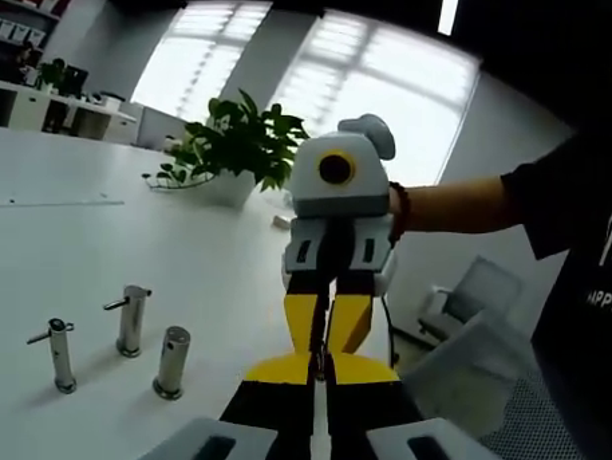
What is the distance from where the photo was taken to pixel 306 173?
0.674 feet

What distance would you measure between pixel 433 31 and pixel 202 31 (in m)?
2.961

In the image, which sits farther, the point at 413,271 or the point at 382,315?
the point at 413,271

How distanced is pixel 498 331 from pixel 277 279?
1.248 ft

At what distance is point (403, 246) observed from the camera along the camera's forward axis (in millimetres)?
2391

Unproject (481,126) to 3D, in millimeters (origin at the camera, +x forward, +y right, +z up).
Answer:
(2153, 1628, 965)

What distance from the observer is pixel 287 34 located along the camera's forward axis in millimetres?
2558

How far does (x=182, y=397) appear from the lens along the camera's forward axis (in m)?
0.190

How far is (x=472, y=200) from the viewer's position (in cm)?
33.9

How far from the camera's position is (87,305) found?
21.9 centimetres

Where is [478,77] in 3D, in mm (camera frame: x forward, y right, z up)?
(2109, 1684, 1506)

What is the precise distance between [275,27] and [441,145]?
87.22 inches

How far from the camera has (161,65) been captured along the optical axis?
10.646 ft

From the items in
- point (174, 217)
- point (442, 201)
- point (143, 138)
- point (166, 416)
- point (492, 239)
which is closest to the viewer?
point (166, 416)

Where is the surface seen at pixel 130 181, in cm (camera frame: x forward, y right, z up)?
(63.3, -46.0, 12.5)

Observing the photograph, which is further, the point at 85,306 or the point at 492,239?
the point at 492,239

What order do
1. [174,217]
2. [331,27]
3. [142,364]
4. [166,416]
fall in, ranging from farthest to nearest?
[331,27] → [174,217] → [142,364] → [166,416]

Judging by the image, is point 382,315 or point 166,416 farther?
point 382,315

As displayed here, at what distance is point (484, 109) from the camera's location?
2.131 m

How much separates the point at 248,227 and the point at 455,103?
2.434 meters

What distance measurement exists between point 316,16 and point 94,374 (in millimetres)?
3367

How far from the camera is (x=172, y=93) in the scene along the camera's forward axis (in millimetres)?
3164

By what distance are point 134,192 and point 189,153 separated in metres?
0.239
